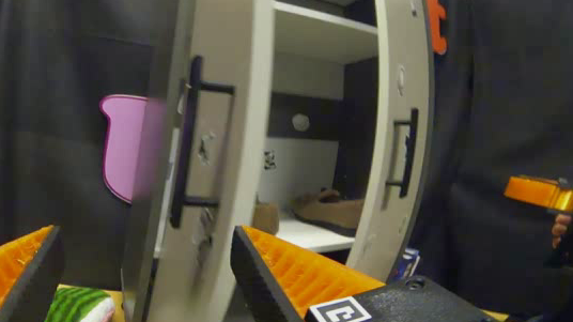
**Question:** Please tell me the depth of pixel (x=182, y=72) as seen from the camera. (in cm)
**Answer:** 40 centimetres

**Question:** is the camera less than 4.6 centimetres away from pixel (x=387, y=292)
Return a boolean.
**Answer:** False

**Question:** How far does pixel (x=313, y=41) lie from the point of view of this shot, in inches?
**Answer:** 28 inches

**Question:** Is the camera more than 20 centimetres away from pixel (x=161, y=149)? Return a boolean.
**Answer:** True

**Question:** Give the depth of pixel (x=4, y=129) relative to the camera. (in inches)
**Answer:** 21 inches

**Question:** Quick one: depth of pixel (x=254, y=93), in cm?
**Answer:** 23 centimetres

